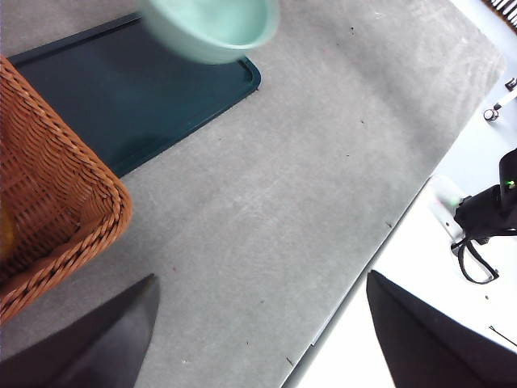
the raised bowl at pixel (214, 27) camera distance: 39.0 centimeters.
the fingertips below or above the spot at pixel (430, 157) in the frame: Below.
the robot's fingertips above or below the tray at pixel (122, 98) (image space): Below.
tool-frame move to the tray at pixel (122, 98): Left: 15.5 centimeters, up: 2.9 centimeters and forward: 30.5 centimeters.
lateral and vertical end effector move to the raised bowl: Left: 5.4 centimeters and up: 10.0 centimeters.
